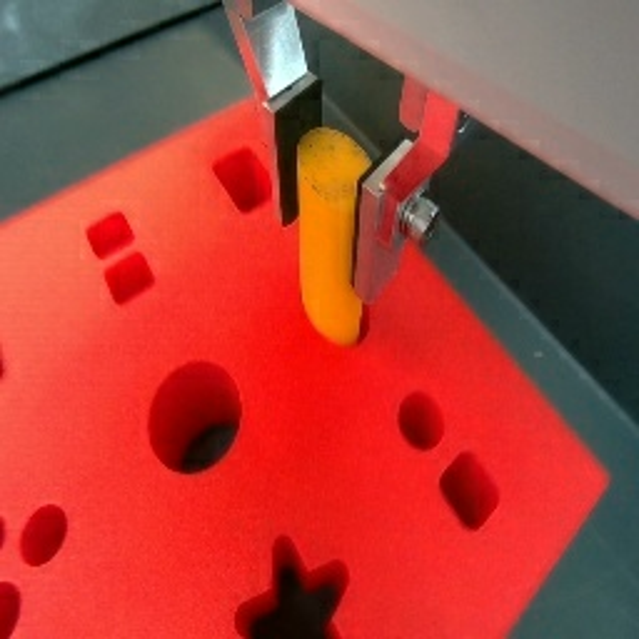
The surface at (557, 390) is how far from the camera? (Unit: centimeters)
21.3
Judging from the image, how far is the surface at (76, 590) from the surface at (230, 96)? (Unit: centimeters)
28.6
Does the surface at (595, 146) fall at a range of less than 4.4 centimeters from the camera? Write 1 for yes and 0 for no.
0
